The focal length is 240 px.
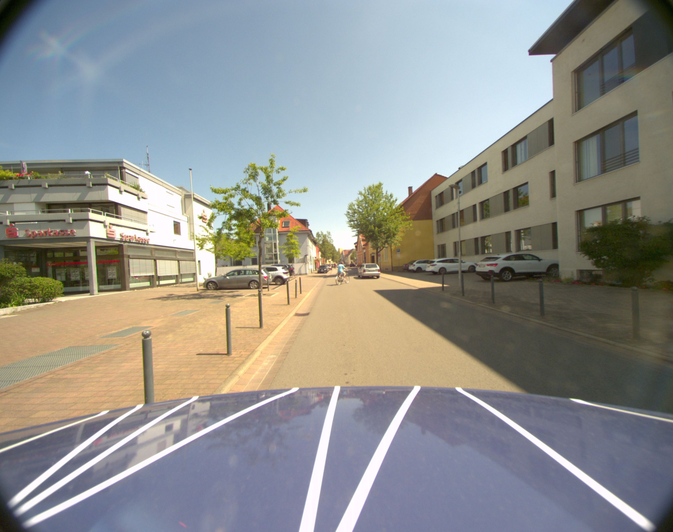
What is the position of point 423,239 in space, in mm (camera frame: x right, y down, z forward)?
(11892, -4060, 32861)

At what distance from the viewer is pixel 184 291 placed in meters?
16.6

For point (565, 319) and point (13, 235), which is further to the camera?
point (13, 235)

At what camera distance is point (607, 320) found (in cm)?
558

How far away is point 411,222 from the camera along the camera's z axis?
32.8m

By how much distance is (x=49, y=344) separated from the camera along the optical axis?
5488mm

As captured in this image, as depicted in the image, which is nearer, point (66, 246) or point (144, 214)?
point (66, 246)

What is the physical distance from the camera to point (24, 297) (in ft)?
35.5

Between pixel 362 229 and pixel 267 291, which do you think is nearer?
pixel 267 291

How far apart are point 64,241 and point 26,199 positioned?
5375 mm

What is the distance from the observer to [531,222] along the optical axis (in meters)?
16.7

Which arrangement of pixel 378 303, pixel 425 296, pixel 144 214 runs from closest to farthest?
pixel 378 303, pixel 425 296, pixel 144 214

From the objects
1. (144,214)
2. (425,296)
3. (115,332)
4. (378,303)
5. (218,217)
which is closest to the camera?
(115,332)

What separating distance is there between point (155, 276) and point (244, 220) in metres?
12.5

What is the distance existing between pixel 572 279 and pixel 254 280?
58.2ft

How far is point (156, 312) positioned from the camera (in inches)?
365

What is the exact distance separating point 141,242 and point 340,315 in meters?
18.0

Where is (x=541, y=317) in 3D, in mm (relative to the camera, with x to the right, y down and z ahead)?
(5105, 1231, 5916)

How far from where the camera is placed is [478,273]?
1408cm

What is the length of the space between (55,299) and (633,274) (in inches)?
964

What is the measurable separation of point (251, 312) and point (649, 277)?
48.0 ft

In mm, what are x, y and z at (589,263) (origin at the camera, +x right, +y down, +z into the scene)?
(11393, -250, 10710)

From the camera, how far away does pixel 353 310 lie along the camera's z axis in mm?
8508
